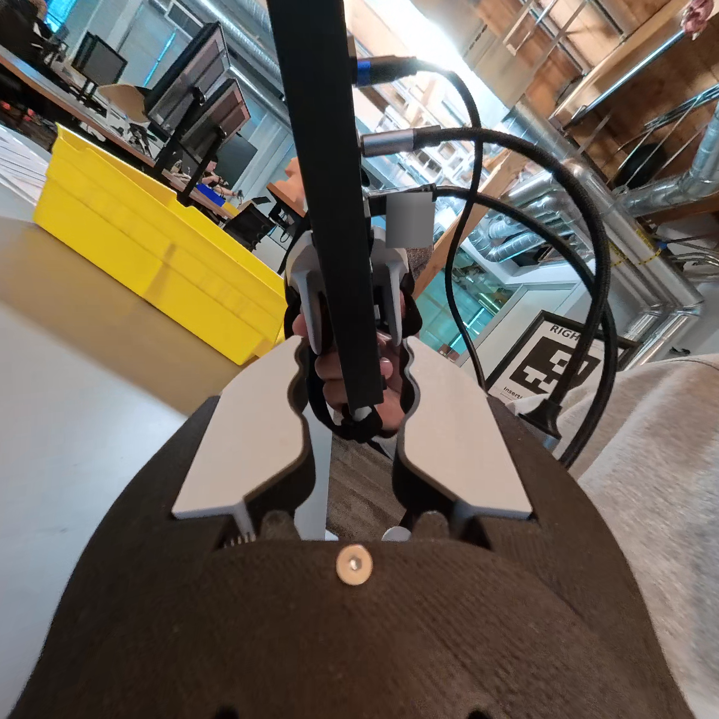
Say which is nearer to the lens: point (563,151) or point (52,370). Format: JSON
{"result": "point (52,370)"}
Quick one: how much further out is point (473,250) than point (241,520)? Use metres. Roughly is fine. Format: JSON
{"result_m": 4.1}
Of point (46,30) and point (320,62), which lies nearer to the camera? Format: JSON
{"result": "point (320,62)"}
